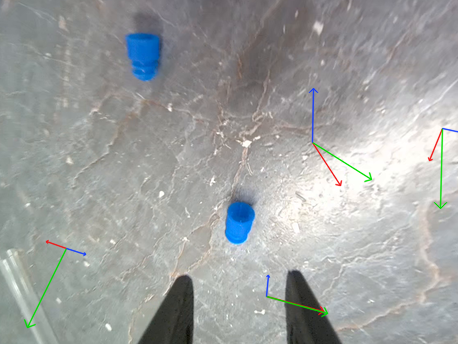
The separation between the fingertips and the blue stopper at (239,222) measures 6.1 cm.
